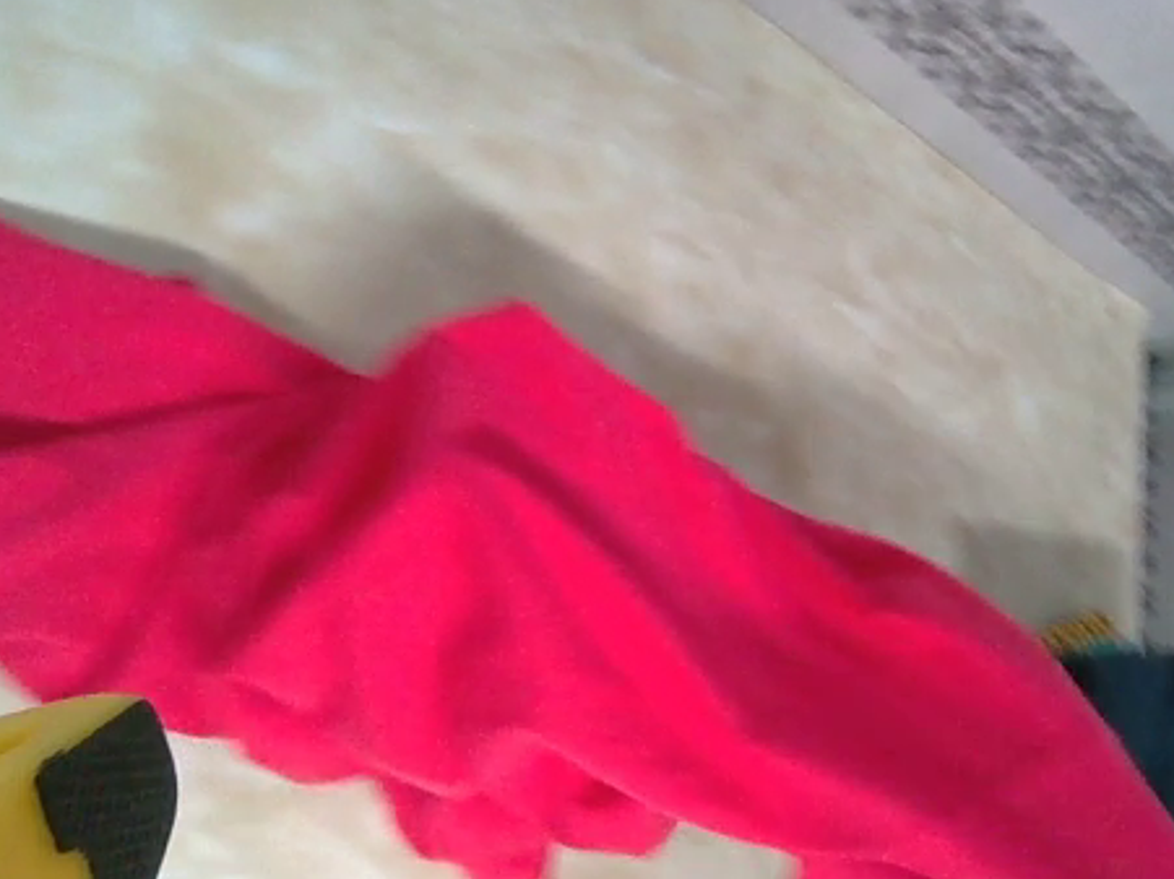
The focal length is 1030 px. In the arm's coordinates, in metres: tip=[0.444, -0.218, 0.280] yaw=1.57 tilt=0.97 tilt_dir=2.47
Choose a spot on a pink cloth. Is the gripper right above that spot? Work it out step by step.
Pink cloth: at (464, 581)
Going straight down, the gripper lands at: (57, 674)
Error right in the picture: about 0.080 m
Error up in the picture: about 0.026 m
Picture right, in the arm's axes = (cos(yaw), sin(yaw)) = (cos(1.57), sin(1.57)) = (0.001, 1.000)
Picture up, in the arm's axes = (-sin(yaw), cos(yaw)) = (-1.000, 0.001)
Move = error right * picture right + error up * picture up = 0.080 * (0.001, 1.000) + 0.026 * (-1.000, 0.001) = (-0.026, 0.080) m
Target = tip + move = (0.444, -0.218) + (-0.026, 0.080) = (0.418, -0.138) m
Length of the move = sqrt((-0.026)^2 + 0.080^2) = 0.084 m
Lined up (within 0.02 m)? 0.084 >= 0.02, so no
